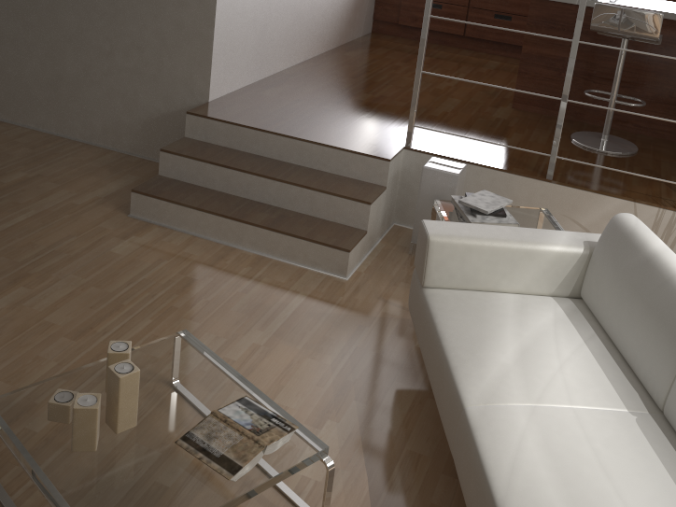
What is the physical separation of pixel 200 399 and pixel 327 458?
1.40 ft

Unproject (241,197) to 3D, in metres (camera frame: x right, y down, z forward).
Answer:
(-0.50, -0.29, 4.28)

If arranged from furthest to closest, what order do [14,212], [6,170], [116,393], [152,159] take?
[152,159]
[6,170]
[14,212]
[116,393]

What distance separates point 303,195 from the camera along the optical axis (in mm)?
4146

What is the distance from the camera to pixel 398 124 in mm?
4741

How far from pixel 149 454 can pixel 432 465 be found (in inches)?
38.3

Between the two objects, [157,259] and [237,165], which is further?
[237,165]

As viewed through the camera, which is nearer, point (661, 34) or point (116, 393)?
point (116, 393)

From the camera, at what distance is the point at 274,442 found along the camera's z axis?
2.42 metres

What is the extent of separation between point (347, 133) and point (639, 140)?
1.88m

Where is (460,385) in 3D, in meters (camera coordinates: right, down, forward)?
(0.37, 0.39, 2.62)

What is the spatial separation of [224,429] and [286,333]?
1054 mm

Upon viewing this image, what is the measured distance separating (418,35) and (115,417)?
5457 millimetres

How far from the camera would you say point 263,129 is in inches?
172

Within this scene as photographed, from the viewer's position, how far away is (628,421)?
99.3 inches

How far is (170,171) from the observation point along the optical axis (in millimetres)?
4384

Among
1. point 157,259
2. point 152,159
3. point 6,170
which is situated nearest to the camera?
point 157,259

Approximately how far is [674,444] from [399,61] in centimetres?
436

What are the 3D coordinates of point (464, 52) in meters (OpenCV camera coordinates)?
(1.10, -1.71, 6.90)

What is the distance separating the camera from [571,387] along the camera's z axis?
2.64 metres

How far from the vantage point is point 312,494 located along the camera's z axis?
8.84ft

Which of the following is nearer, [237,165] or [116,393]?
[116,393]

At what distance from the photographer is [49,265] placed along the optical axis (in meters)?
3.73
